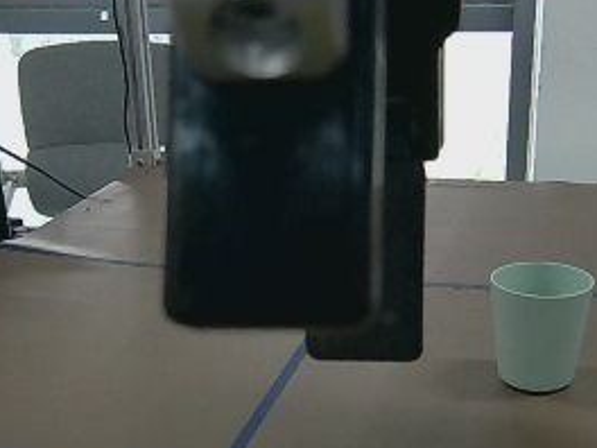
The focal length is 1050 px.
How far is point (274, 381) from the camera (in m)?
0.840
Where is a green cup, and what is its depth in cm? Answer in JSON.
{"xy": [539, 295], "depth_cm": 82.8}
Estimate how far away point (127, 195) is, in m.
1.341
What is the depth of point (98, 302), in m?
1.009
